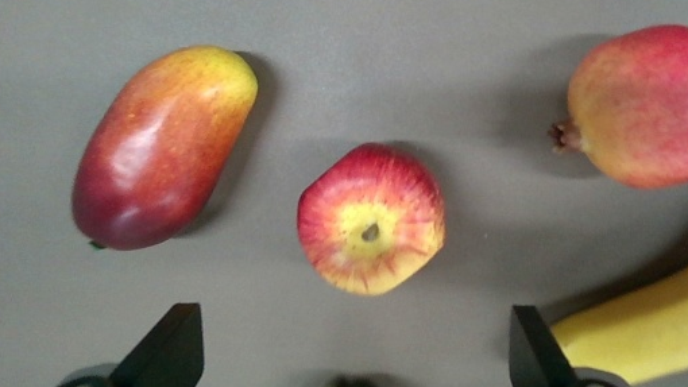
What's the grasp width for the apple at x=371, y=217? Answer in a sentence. I'd put it at 0.068 m.
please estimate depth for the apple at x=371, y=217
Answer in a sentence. The depth is 0.232 m.
